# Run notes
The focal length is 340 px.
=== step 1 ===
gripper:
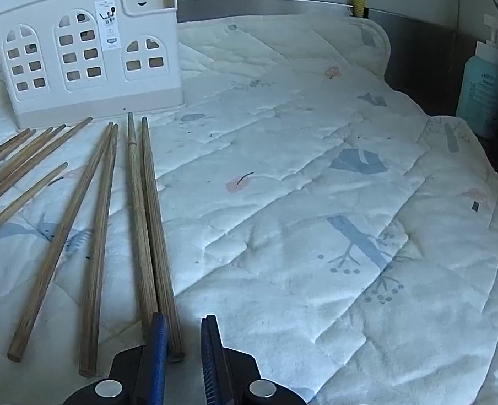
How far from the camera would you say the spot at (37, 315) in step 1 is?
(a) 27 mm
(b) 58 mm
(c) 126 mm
c
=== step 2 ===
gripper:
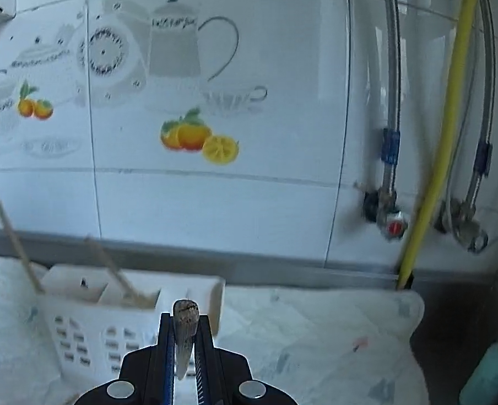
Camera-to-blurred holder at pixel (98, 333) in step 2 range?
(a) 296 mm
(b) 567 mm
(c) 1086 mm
a
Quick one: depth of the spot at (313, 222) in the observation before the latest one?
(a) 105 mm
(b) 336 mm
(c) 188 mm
c
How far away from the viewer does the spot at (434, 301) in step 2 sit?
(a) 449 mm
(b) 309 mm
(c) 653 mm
a
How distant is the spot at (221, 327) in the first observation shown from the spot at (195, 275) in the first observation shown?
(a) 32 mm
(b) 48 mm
a
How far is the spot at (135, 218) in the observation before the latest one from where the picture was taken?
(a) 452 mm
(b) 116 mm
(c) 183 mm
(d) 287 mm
c
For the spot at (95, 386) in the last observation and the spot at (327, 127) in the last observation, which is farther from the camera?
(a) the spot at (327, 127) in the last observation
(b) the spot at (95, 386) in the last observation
a
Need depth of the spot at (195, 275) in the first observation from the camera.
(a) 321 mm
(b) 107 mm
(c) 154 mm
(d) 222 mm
c
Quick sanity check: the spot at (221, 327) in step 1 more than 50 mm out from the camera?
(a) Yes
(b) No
a
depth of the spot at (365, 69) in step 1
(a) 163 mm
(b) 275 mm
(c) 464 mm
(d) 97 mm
c
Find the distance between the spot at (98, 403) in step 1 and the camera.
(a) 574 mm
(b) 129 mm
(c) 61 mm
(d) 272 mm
c
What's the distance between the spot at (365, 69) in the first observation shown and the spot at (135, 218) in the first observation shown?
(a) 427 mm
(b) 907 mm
a
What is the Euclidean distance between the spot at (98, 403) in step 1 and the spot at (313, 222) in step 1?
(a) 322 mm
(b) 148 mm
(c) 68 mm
b
